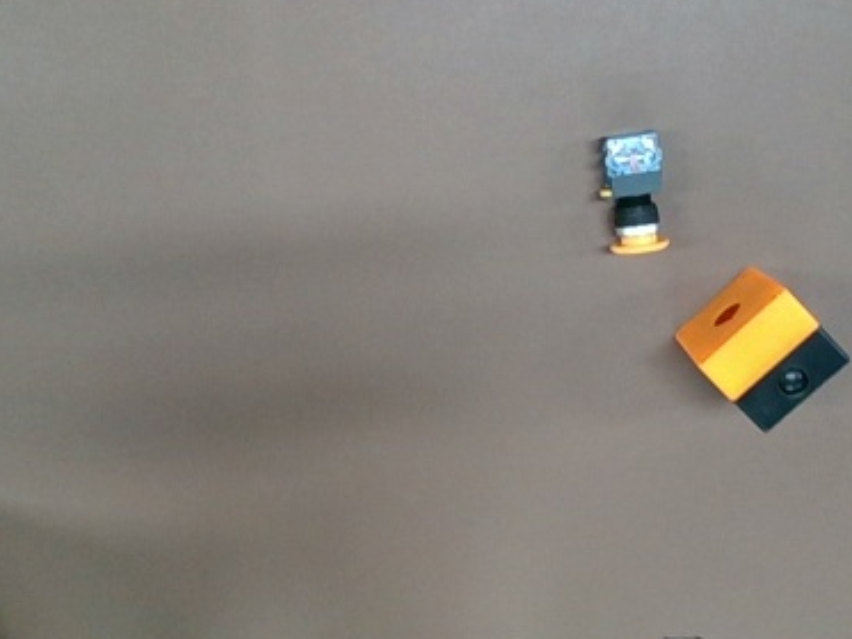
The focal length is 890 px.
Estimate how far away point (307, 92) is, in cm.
57.7
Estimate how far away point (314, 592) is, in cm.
68.3
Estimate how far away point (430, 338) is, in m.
0.62
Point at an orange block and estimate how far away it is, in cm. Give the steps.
Position in the image: (757, 322)
Opposite edges: (702, 371), (789, 291)
Size in the image = √((789 - 702)² + (371 - 291)²) = 118 px
Actual size ≈ 7.1 cm
Distance = focal length × actual size / size in the image = 890 × 7.1 / 118 = 53.6 cm
